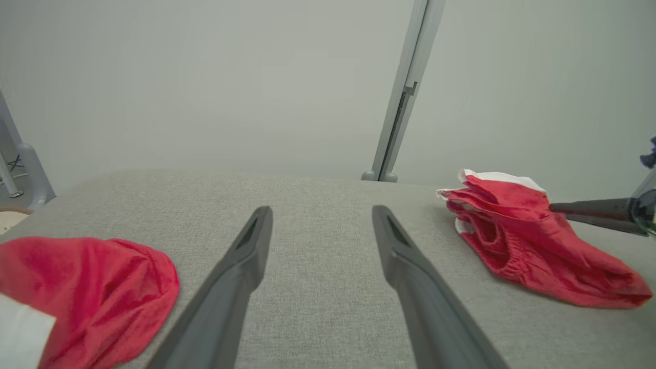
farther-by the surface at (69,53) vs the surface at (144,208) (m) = 0.238
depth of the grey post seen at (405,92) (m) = 0.664
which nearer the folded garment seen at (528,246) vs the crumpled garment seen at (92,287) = crumpled garment
